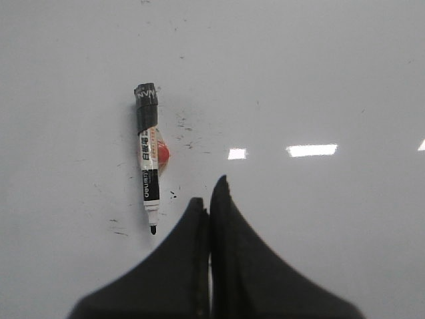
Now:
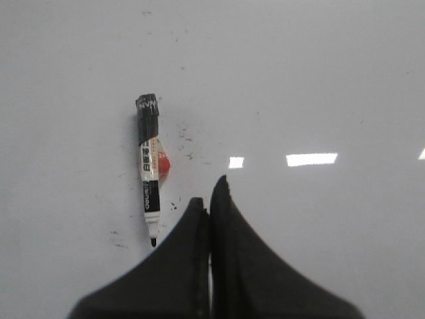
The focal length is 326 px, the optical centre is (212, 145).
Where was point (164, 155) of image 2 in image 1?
[163, 145]
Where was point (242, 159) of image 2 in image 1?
[243, 151]
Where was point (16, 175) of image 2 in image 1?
[15, 163]
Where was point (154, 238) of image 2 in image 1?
[154, 226]
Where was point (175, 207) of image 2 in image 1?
[174, 196]
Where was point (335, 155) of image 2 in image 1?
[336, 146]
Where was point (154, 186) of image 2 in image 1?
[153, 175]
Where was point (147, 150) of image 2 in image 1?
[146, 139]
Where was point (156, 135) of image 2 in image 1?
[155, 124]
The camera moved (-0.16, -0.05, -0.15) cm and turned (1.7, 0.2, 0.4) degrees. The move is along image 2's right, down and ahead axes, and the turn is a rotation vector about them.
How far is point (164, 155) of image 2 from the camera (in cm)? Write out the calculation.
In image 1: (163, 145)
Lens distortion: small
With the camera's turn undone = (163, 145) rotated by (-1.7, -0.2, -0.4) degrees = (162, 155)
Shift in x = 162 - 164 = -2 px, too small to triangulate
Depth ≈ 32.4 cm
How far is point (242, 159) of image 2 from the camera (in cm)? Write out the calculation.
In image 1: (243, 151)
Lens distortion: small
With the camera's turn undone = (243, 151) rotated by (-1.7, -0.2, -0.4) degrees = (242, 160)
Shift in y = 160 - 159 = 1 px, too small to triangulate
Depth ≈ 33.1 cm
